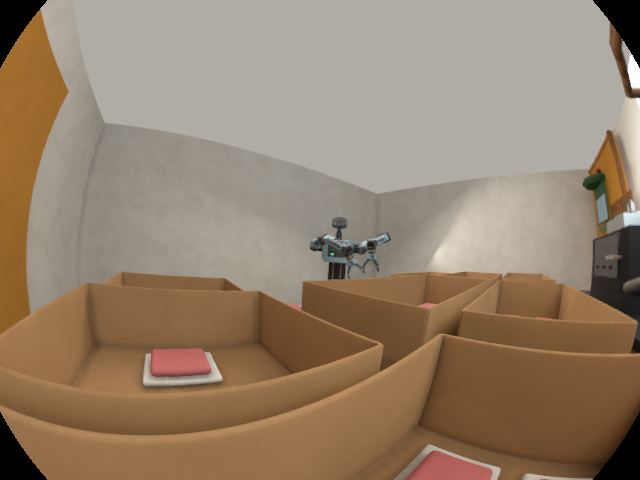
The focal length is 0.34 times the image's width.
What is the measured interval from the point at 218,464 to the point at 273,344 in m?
0.645

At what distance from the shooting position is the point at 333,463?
18.3cm

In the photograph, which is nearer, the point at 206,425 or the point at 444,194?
the point at 206,425

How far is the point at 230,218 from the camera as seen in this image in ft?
11.577

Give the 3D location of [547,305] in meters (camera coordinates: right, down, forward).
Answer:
(1.559, 0.449, 0.864)

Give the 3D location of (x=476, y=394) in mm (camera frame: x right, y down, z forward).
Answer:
(304, 300, 272)

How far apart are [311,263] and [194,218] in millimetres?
2503

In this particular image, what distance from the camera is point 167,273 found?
2.842m

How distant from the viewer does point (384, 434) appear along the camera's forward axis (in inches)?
9.98

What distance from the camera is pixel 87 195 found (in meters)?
1.933

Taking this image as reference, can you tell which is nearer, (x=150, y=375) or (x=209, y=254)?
(x=150, y=375)

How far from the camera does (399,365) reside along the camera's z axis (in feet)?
0.850

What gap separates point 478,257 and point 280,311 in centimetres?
452.9

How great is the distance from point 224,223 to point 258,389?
3.620 meters

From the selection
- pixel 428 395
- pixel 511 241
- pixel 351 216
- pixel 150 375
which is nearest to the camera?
pixel 428 395

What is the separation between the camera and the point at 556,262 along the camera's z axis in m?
2.303

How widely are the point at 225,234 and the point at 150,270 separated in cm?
142.6

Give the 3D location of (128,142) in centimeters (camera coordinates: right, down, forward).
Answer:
(-308.5, -157.1, 231.4)

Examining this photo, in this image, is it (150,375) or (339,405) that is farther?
(150,375)

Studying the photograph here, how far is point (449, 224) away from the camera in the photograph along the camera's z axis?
14.035 ft

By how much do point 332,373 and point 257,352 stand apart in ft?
1.820

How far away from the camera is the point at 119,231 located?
7.669 ft

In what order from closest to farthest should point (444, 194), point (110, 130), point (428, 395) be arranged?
point (428, 395) < point (110, 130) < point (444, 194)
